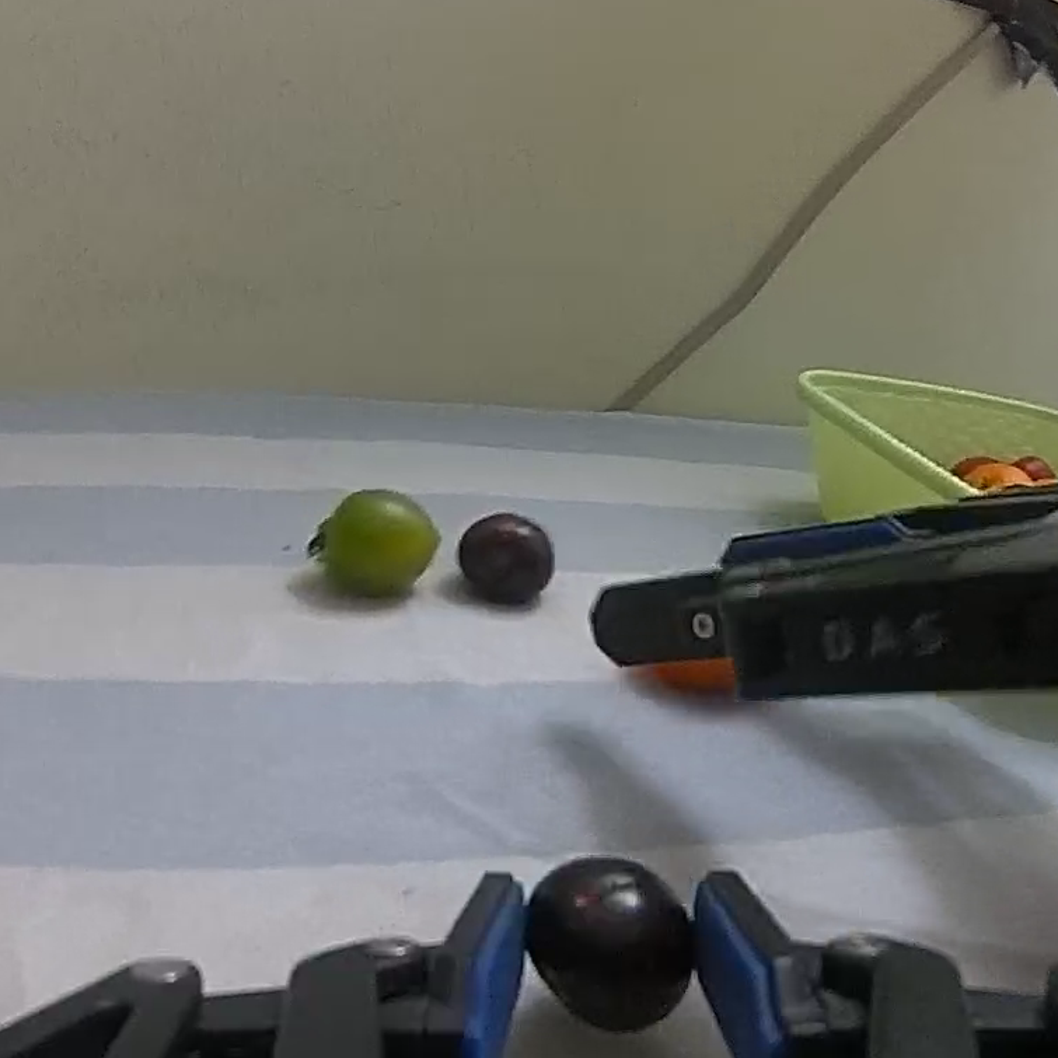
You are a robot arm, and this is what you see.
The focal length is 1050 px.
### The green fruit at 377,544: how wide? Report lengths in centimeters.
3

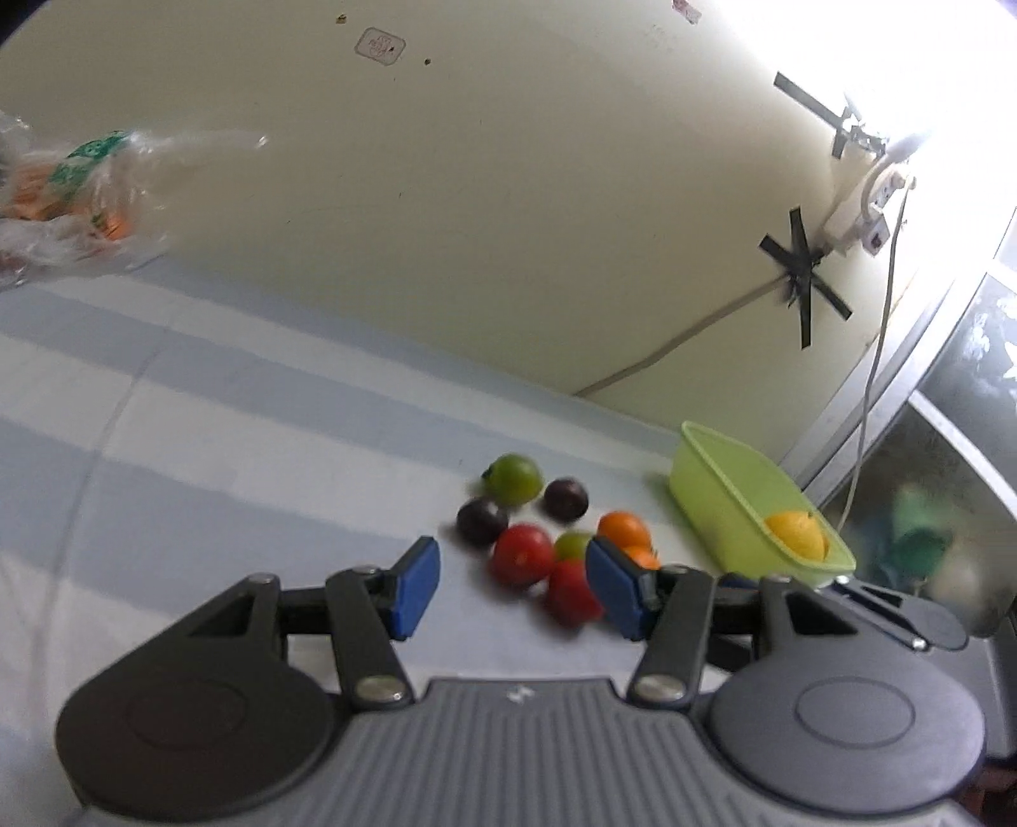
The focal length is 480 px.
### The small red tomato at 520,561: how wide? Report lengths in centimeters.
3

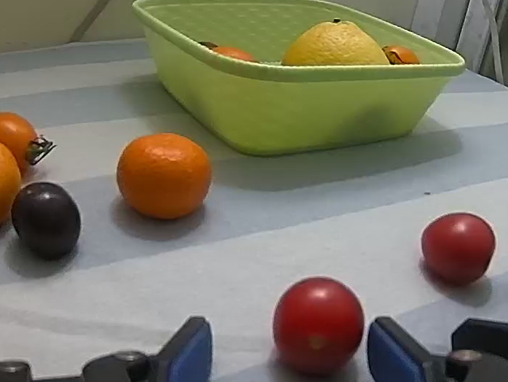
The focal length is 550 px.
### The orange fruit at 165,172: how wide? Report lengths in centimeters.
4

